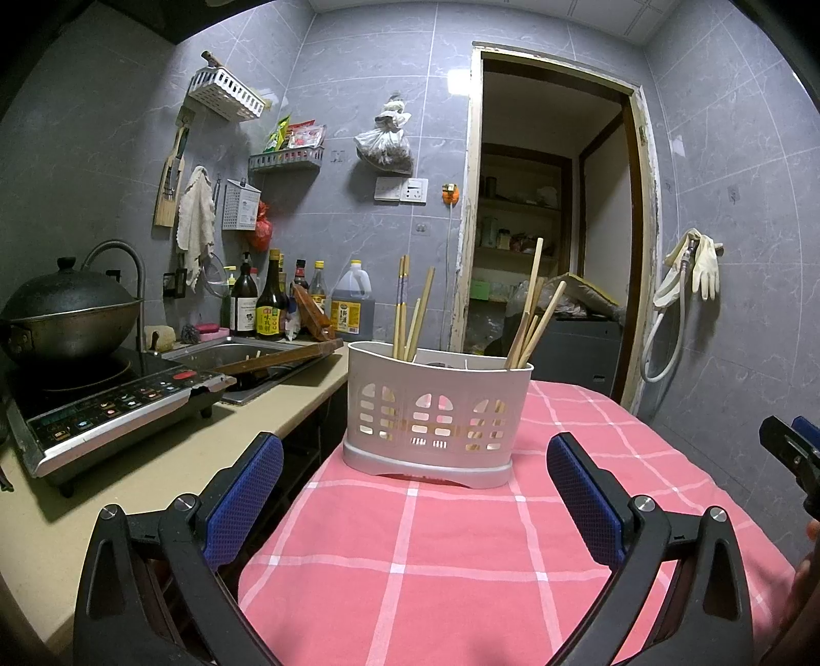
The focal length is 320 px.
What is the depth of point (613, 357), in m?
1.340
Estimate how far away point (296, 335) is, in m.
0.953
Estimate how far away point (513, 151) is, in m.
1.988
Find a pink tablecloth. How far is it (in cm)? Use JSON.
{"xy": [461, 563], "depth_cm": 19.0}
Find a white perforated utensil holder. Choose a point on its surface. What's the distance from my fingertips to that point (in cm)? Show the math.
Where the fingertips would meet: pixel (411, 427), depth ≈ 13.1 cm
White perforated utensil holder: pixel (438, 410), depth ≈ 28.7 cm
Forward = object depth − fingertip depth = 28.7 − 13.1 = 15.6 cm
Right of the fingertips ≈ 2.5 cm
Down from the fingertips ≈ 2.5 cm
Total distance = √(forward² + right² + down²) = √(15.6² + 2.5² + 2.5²) = 16.0 cm
